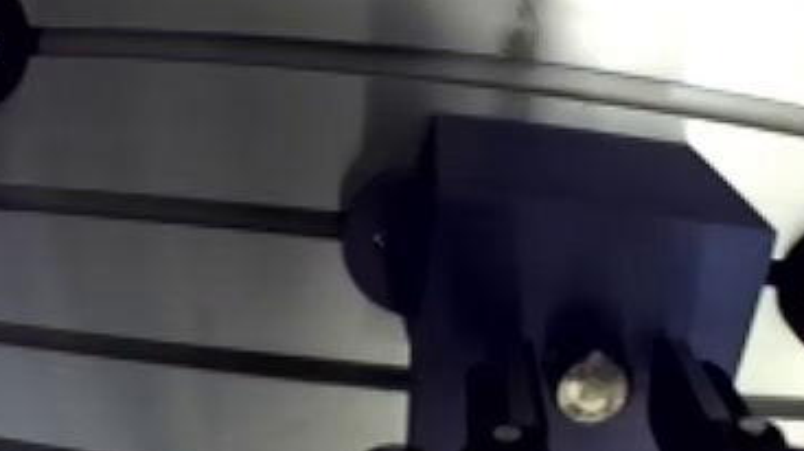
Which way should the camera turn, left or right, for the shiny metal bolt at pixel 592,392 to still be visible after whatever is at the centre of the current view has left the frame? right
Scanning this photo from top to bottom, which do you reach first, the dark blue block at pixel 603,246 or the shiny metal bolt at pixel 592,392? the dark blue block
